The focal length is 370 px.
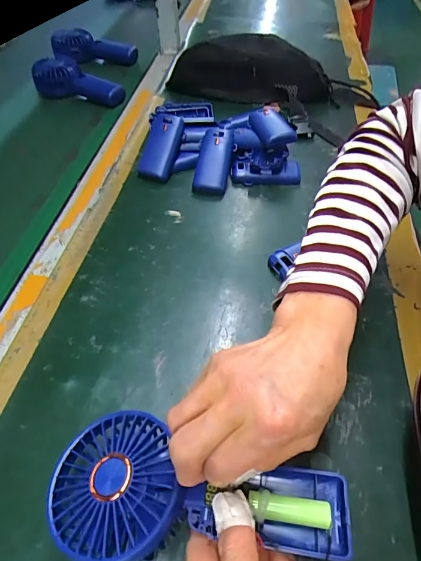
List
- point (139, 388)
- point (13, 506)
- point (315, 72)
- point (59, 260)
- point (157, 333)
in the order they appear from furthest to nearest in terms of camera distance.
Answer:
point (315, 72) > point (59, 260) > point (157, 333) > point (139, 388) > point (13, 506)

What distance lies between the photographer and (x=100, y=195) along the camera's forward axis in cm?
48.0

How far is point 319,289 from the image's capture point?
0.239 metres

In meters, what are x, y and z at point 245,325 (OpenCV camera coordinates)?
(0.034, 0.044, 0.356)

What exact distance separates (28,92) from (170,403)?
708mm

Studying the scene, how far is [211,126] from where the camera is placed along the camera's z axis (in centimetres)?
53.7

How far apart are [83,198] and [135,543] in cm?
38.9

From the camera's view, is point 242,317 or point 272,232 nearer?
point 242,317

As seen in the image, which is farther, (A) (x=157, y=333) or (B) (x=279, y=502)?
(A) (x=157, y=333)

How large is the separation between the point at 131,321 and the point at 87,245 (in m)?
0.121

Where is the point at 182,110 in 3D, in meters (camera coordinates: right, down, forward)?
(-0.047, -0.278, 0.597)

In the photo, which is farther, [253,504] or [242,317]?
[242,317]

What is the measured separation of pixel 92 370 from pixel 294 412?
20.4 cm

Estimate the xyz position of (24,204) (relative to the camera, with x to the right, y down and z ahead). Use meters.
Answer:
(-0.343, -0.141, 0.672)

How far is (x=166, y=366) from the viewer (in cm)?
32.8

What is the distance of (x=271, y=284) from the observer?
39.1cm

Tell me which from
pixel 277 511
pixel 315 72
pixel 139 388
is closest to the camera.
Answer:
pixel 277 511

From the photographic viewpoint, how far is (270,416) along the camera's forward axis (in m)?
0.182

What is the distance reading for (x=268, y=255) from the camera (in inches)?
16.03

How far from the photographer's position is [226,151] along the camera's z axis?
1.624ft

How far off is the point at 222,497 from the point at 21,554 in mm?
150

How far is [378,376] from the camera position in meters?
0.318

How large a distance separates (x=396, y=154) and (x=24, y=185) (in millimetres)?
620
